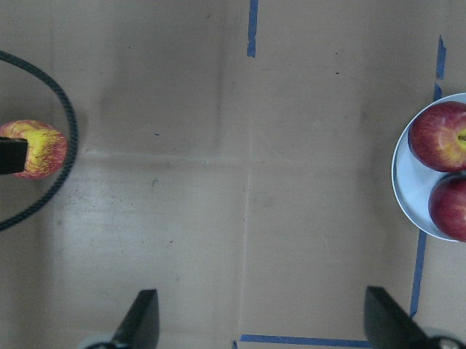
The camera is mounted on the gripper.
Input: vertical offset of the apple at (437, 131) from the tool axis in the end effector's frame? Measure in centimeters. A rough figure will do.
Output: up: 8
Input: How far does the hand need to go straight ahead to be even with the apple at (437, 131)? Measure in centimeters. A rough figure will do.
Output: 20
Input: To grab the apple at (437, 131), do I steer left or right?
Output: right
